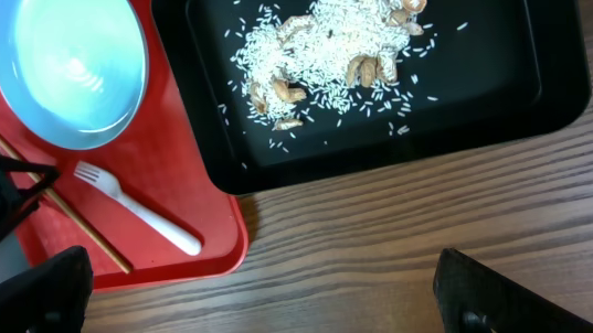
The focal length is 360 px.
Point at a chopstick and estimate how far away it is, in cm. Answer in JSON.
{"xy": [80, 222], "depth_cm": 41.0}
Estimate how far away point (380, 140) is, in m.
0.29
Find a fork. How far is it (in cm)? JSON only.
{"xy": [133, 206], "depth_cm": 37.8}
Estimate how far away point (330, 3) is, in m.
0.28
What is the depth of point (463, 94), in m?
0.27
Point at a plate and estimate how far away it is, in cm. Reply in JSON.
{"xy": [67, 46], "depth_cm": 35.7}
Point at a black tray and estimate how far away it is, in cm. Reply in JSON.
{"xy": [554, 101], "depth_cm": 24.4}
